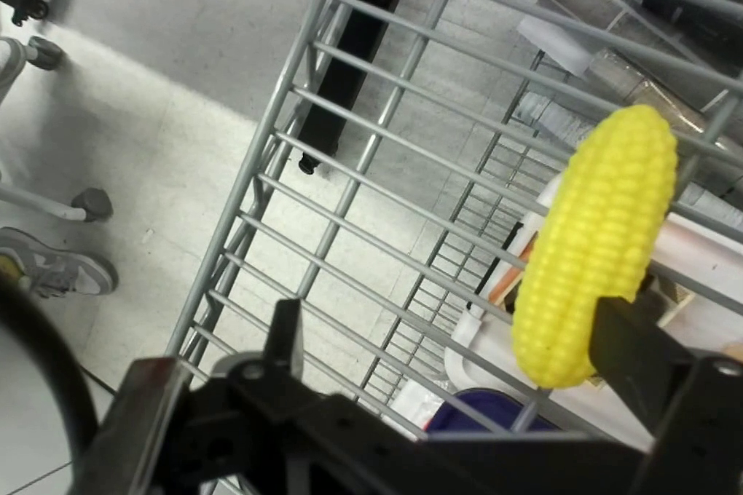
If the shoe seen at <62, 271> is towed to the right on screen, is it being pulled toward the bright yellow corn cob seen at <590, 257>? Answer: yes
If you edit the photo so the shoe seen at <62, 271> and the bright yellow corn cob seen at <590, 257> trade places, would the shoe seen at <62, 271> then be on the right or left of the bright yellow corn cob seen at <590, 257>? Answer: right
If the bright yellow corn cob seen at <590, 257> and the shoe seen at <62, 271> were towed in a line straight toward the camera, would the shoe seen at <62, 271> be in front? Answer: no
